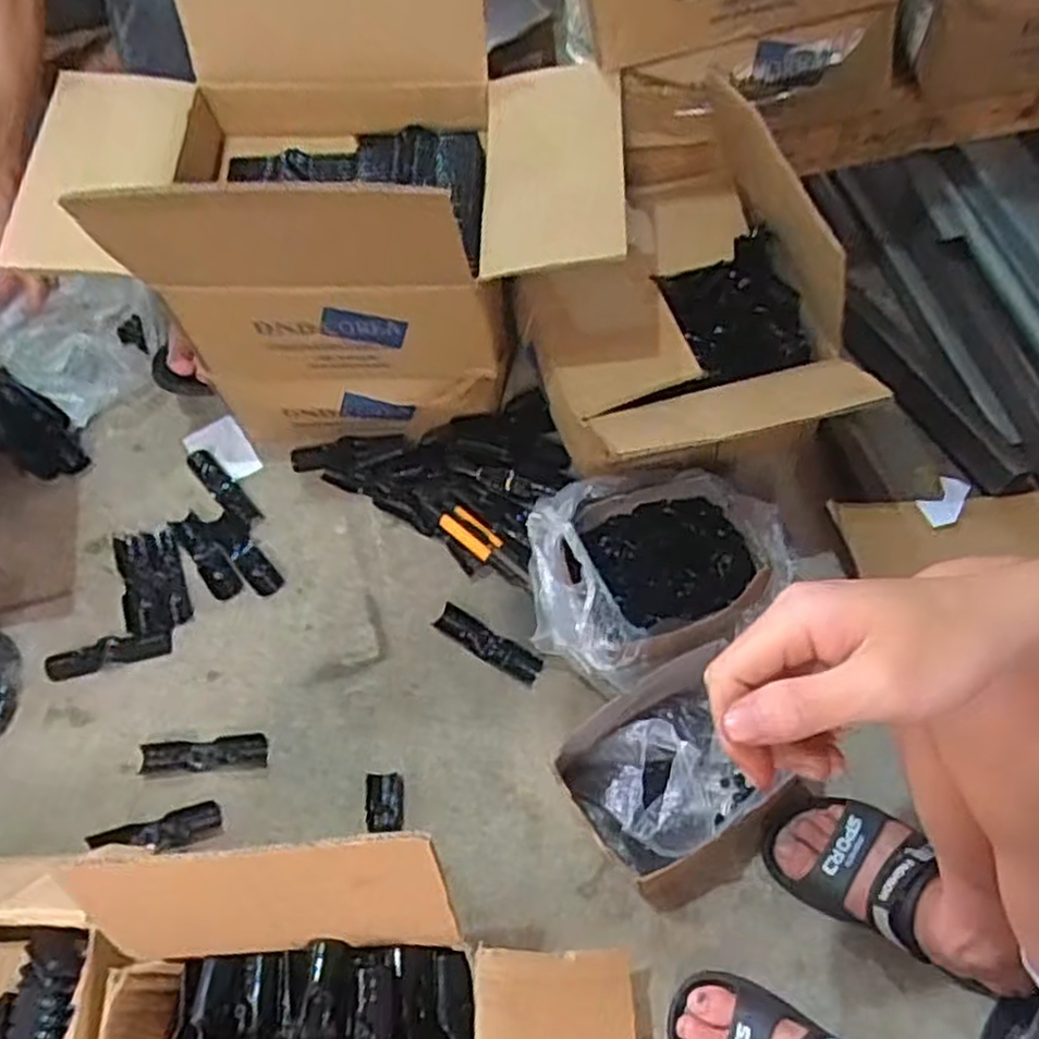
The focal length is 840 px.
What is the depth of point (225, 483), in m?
0.99
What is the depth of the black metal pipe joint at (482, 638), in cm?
89.7
